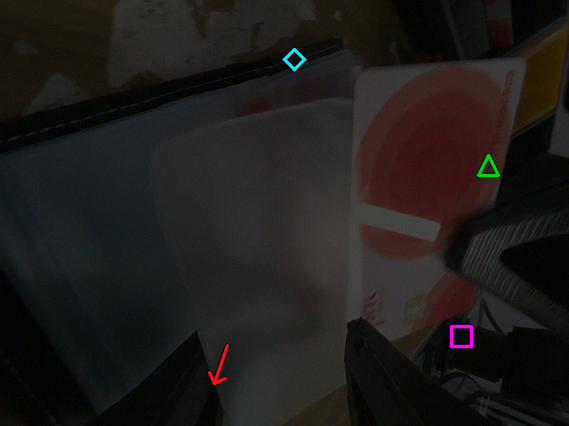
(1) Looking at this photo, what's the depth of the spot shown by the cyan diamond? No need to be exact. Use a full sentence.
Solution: The range from the camera to the spot shown by the cyan diamond is 13 cm.
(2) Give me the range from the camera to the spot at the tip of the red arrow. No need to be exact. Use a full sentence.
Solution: The z-distance from the camera to the spot at the tip of the red arrow is 9 cm.
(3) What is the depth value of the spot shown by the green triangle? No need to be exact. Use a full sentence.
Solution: The spot shown by the green triangle is at a depth of 10 cm.
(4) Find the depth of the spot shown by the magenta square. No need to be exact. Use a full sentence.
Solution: As far as I can tell, the spot shown by the magenta square is 45 cm from the camera.
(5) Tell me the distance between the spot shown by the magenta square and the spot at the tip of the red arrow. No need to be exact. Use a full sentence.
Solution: The vector from the spot shown by the magenta square to the spot at the tip of the red arrow has a length of 45 cm.
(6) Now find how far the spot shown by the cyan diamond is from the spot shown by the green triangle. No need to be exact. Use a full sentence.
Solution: The estimated distance from the spot shown by the cyan diamond to the spot shown by the green triangle is 7 cm.
